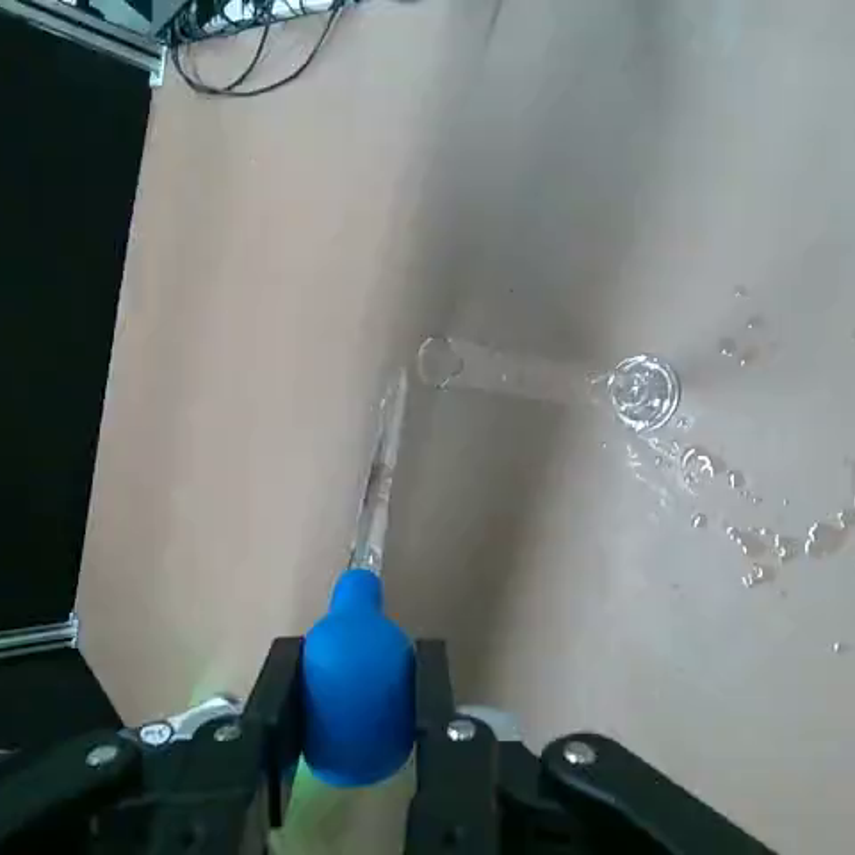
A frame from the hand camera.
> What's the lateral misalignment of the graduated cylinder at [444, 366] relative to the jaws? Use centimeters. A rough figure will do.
3 right
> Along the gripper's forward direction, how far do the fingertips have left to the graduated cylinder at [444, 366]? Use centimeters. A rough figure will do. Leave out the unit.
23
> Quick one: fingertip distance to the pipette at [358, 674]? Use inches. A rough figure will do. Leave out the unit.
1
